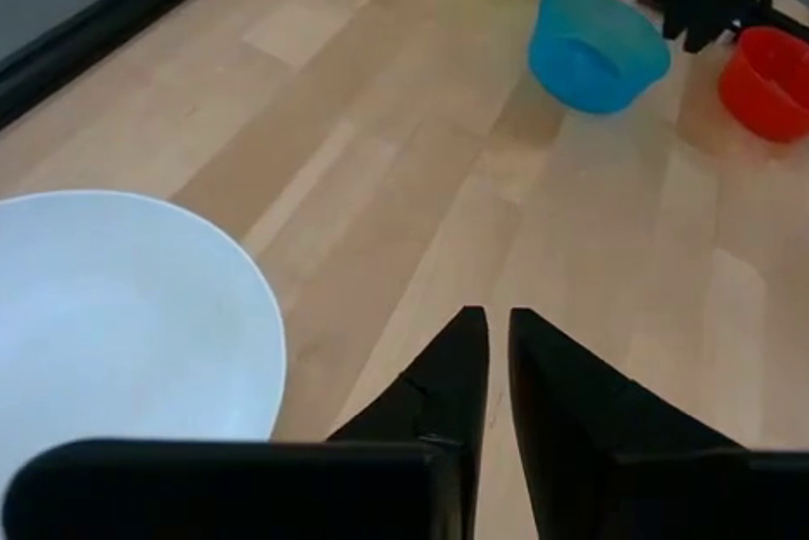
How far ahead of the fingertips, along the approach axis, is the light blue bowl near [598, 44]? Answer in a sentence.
Along where the gripper points, the separation between its tips and the light blue bowl near [598, 44] is 40.0 cm.
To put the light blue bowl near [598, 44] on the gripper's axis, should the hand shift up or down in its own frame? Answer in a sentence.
To aim directly at the light blue bowl near [598, 44], the end effector must shift, in its own frame, up.
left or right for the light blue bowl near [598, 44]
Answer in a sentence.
To center on the light blue bowl near [598, 44], the arm must translate right.
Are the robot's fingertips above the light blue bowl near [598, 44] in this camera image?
No.
